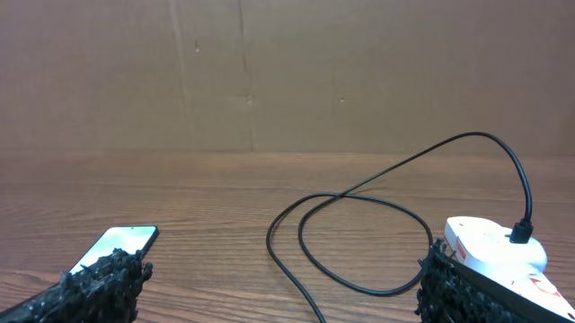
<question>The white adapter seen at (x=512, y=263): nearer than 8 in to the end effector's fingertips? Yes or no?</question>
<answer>No</answer>
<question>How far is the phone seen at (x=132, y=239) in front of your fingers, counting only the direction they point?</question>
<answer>9.4 in</answer>
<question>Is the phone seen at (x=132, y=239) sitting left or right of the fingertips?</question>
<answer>Left</answer>
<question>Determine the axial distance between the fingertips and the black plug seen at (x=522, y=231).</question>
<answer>5.7 in</answer>
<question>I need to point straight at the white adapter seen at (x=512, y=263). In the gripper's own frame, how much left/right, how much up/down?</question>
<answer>8.2 in right, 5.0 in down</answer>
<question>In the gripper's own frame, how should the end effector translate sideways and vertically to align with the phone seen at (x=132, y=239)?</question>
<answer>8.2 in left, 7.5 in down</answer>
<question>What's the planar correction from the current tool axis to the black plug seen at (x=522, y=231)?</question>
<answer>8.6 in right, 4.0 in down</answer>
